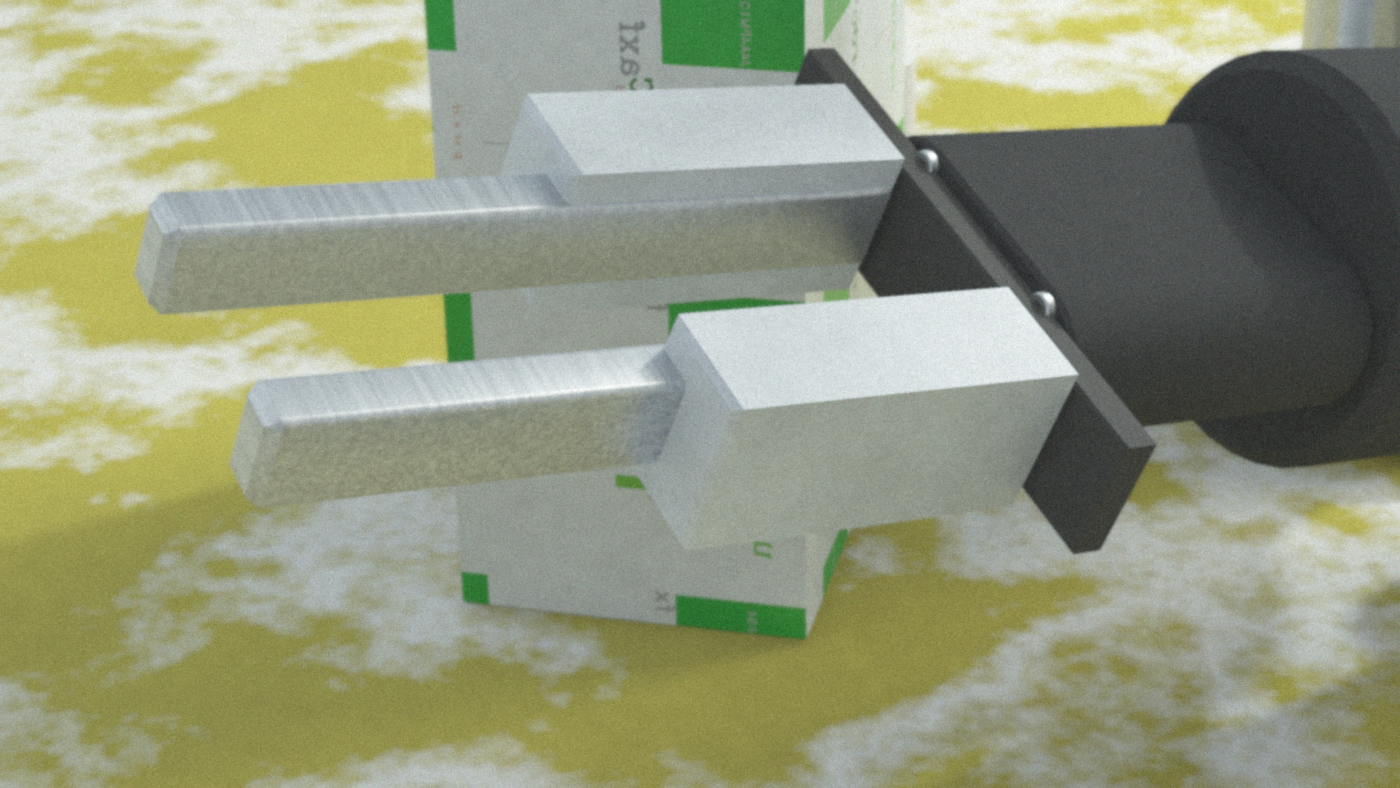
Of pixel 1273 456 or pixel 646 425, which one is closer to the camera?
pixel 646 425

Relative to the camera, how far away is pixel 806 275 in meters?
0.42

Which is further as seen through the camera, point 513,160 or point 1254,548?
point 1254,548

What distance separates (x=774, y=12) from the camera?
45.5 centimetres

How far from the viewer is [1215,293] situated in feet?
1.34

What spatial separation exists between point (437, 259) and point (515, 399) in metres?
0.04

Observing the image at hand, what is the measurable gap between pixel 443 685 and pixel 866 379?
158 mm

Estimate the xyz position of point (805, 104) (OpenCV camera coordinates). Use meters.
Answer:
(0.016, -0.044, 0.413)

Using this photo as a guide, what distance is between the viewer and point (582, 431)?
0.36 meters

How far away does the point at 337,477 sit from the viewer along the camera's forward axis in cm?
34.0

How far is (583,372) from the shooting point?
13.95 inches

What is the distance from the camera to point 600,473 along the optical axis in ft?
1.64

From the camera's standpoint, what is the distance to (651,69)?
1.523 ft

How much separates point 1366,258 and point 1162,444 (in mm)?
157

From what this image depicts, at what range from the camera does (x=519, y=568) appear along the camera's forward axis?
0.51m

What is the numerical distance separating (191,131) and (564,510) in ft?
0.98

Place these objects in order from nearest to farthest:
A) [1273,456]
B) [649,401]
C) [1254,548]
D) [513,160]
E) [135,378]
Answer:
[649,401] → [513,160] → [1273,456] → [1254,548] → [135,378]

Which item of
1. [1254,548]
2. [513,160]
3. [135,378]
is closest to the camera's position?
[513,160]

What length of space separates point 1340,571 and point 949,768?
0.10 m

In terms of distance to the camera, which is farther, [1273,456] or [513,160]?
[1273,456]

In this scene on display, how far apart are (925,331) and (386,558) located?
19.2 centimetres

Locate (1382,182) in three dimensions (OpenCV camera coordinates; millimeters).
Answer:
(105, -33, 419)

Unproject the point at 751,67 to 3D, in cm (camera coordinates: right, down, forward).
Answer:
(0.9, -5.5, 46.0)
